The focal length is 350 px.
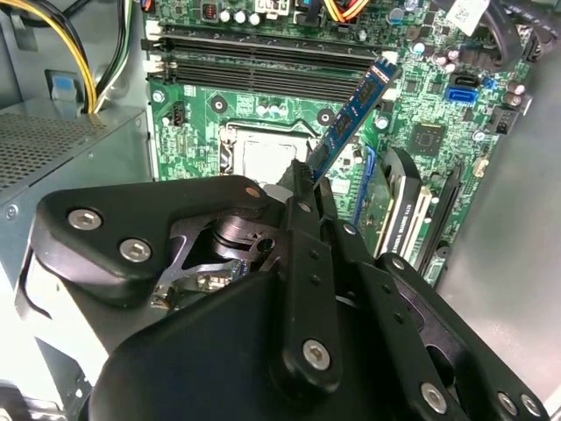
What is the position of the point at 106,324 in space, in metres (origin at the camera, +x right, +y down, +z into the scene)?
(-0.034, 0.023, 0.068)

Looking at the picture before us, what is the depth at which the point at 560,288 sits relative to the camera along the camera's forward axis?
174 millimetres

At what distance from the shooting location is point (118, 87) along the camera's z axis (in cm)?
25.4

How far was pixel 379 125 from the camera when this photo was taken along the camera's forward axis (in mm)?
238

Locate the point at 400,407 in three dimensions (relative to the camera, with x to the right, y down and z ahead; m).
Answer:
(0.023, 0.038, 0.065)

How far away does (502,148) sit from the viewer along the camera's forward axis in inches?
9.28

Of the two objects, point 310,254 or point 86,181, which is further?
point 86,181

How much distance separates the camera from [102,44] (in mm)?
240

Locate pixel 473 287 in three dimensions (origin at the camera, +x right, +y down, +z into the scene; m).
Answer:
(0.143, 0.059, 0.254)

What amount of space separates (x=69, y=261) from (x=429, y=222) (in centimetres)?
25.3

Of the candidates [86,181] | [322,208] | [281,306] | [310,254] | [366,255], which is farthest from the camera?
[86,181]

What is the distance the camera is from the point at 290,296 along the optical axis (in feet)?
0.252

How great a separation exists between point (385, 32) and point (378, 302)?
182mm

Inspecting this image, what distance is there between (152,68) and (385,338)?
0.700 ft

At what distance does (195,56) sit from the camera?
225mm

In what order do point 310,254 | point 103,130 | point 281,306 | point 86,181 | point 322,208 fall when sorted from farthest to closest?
point 103,130 → point 86,181 → point 322,208 → point 310,254 → point 281,306

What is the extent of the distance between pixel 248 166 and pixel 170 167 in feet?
0.211

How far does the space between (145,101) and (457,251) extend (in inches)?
10.74

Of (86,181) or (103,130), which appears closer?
(86,181)

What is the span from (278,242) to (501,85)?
0.199 m

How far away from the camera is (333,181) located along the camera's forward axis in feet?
0.875

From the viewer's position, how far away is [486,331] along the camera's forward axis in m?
0.232

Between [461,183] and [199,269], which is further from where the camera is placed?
[461,183]
